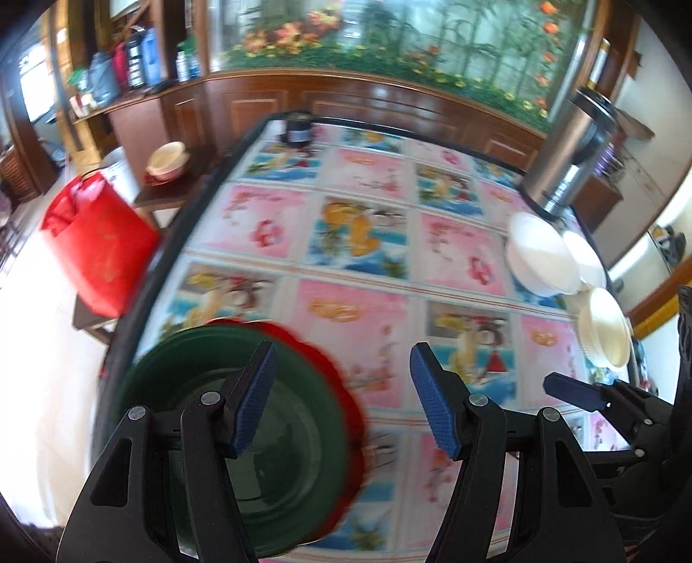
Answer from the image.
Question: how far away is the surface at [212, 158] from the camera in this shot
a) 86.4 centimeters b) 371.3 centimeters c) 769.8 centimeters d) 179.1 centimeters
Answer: a)

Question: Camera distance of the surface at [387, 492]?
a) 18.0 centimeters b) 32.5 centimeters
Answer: a)

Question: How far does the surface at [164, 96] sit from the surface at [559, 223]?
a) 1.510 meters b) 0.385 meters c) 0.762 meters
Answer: a)

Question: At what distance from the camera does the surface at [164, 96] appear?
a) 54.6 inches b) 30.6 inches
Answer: b)

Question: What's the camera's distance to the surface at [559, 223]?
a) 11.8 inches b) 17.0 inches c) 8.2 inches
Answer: b)

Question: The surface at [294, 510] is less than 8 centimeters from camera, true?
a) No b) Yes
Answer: a)

